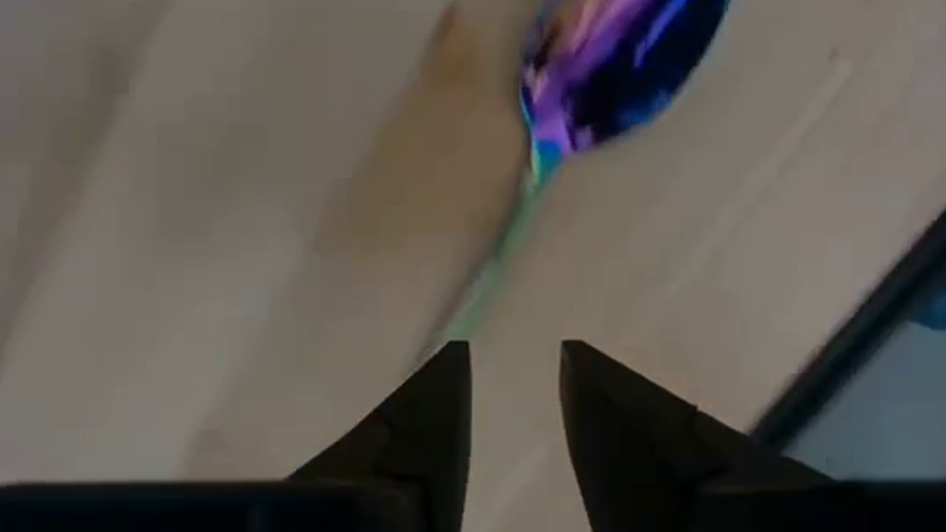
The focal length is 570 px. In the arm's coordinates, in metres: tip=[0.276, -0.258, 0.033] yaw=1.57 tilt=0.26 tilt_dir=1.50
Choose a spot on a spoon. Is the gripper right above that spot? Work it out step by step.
Spoon: pixel (603, 84)
Spot straight below the gripper: (468, 295)
Gap right in the picture ≈ 0.027 m
Gap up in the picture ≈ 0.052 m
Picture right, in the arm's axes = (cos(yaw), sin(yaw)) = (cos(1.57), sin(1.57)) = (0.001, 1.000)
Picture up, in the arm's axes = (-sin(yaw), cos(yaw)) = (-1.000, 0.001)
Move = gap right × picture right + gap up × picture up = 0.027 × (0.001, 1.000) + 0.052 × (-1.000, 0.001) = (-0.052, 0.027) m
Goal = tip + move = (0.276, -0.258) + (-0.052, 0.027) = (0.224, -0.231) m
Length of the move = √((-0.052)² + 0.027²) = 0.059 m
Lined up (within 0.02 m)? 0.059 ≥ 0.02, so no
